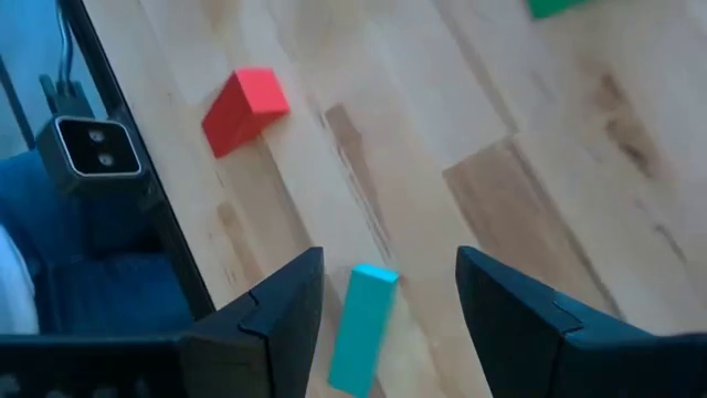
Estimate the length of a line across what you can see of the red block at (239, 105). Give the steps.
Physical size ≈ 3.4 cm
Edge pixels: (226, 83), (256, 135)
Size in the image = sqrt((256 - 226)^2 + (135 - 83)^2) = 60 px
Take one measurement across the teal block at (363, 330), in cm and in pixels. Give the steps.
Physical size ≈ 2.6 cm
Edge pixels: (340, 325), (383, 335)
Size in the image = sqrt((383 - 340)^2 + (335 - 325)^2) = 44 px
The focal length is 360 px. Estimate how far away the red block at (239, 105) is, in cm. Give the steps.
Depth = focal length * physical size / size in the image = 360 * 3.4 / 60 = 20.4 cm
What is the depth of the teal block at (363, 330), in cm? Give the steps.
Depth = focal length * physical size / size in the image = 360 * 2.6 / 44 = 21.3 cm
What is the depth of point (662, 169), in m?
0.157
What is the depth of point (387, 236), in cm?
20.5
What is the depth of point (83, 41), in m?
0.278
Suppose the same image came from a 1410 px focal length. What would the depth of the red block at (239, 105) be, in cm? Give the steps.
Depth = focal length * physical size / size in the image = 1410 * 3.4 / 60 = 79.9 cm
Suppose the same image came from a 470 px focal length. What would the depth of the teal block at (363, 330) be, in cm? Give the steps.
Depth = focal length * physical size / size in the image = 470 * 2.6 / 44 = 27.8 cm
